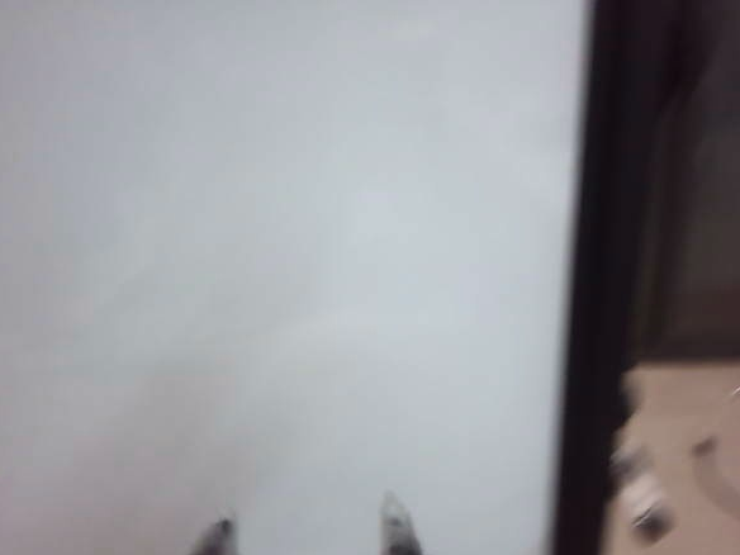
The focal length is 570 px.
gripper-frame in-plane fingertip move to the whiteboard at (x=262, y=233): Left: 5.9 centimeters and down: 6.7 centimeters
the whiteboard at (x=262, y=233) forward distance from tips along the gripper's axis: 25.9 centimeters
